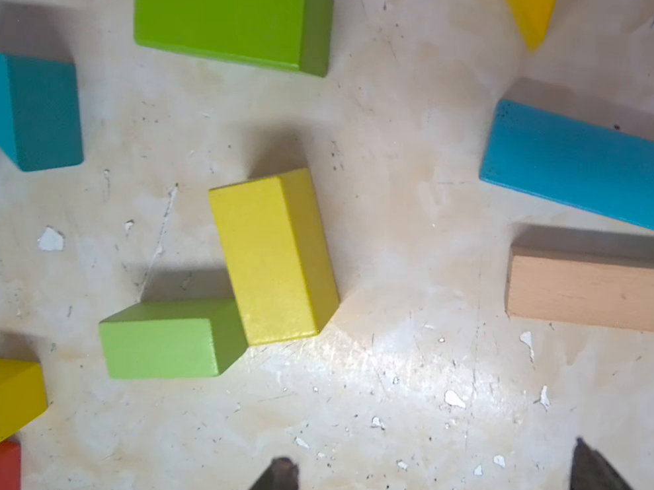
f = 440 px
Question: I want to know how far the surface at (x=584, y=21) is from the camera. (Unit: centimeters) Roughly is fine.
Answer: 15

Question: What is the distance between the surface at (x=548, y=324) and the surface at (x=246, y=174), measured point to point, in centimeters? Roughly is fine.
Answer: 14

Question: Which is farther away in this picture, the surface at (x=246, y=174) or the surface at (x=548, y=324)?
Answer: surface at (x=246, y=174)

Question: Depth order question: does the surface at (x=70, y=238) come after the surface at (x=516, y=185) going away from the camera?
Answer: yes

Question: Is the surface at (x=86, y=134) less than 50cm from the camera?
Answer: yes

